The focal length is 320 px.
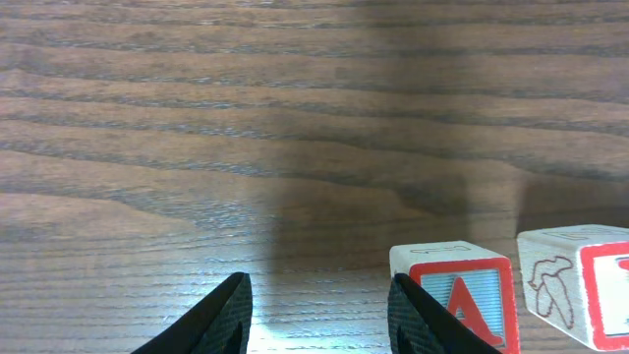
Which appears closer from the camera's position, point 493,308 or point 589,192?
point 493,308

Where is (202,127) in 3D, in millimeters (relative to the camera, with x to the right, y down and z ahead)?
(-45, -20, 125)

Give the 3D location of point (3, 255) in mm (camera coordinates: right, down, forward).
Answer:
(-124, 31, 125)

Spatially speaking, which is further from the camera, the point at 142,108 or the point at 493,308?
the point at 142,108

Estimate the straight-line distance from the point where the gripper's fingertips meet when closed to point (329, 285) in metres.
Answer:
0.028

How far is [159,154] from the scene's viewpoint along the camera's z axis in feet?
0.411

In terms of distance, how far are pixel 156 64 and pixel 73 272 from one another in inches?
3.49

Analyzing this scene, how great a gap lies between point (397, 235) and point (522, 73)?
3.12 inches

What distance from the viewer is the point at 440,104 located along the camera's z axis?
123mm

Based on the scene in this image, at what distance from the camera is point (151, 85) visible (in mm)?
126

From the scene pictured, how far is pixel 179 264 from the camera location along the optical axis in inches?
4.85

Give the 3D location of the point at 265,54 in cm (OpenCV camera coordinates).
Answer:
(-2.0, -4.8, 12.6)

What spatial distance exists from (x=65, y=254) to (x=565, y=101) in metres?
0.204

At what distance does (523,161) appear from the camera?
0.398 ft

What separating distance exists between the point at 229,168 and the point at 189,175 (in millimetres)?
16

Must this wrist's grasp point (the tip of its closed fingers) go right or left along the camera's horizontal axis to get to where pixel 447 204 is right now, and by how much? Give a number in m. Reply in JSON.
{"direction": "right", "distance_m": 0.051}

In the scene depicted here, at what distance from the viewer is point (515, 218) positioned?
0.120 m

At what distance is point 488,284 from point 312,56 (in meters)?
0.100

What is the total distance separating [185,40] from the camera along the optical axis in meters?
0.127

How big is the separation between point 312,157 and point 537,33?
10.0cm

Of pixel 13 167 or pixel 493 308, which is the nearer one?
pixel 493 308

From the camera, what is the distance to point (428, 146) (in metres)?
0.122

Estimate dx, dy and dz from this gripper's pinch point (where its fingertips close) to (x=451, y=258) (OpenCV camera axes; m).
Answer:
(0.042, -0.009, 0.001)

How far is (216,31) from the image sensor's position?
4.98 inches

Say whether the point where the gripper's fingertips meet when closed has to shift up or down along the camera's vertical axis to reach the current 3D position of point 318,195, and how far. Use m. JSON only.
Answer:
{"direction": "up", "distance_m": 0.027}
